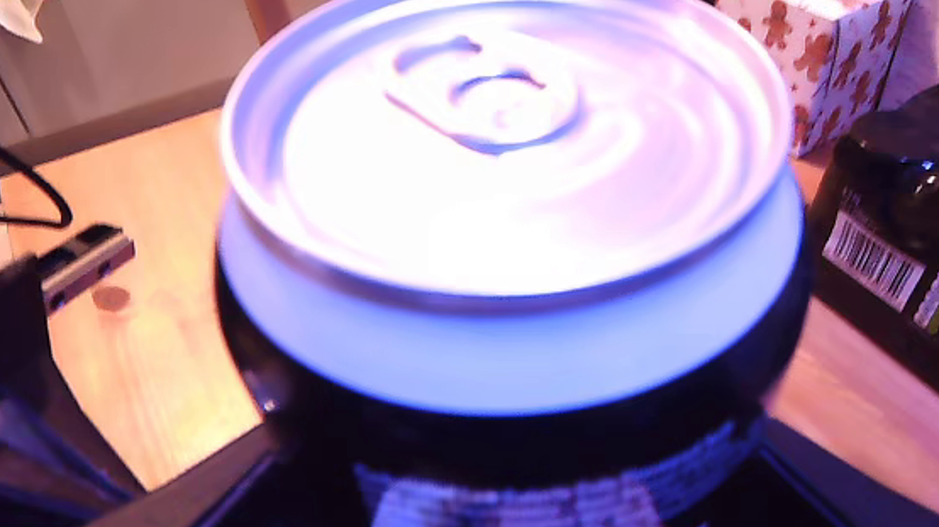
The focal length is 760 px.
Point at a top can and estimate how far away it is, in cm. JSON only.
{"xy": [483, 129], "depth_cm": 7.0}
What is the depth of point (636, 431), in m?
0.065
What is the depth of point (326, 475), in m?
0.077
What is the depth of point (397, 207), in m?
0.064
